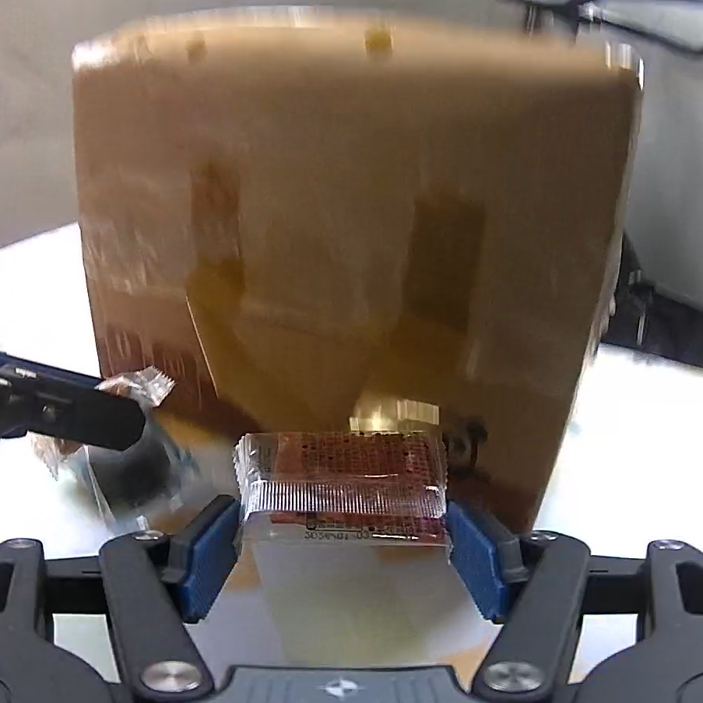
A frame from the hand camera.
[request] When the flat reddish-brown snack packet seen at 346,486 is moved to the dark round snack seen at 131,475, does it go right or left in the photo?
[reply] left
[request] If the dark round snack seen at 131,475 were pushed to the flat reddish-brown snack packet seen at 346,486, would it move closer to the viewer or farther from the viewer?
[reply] closer
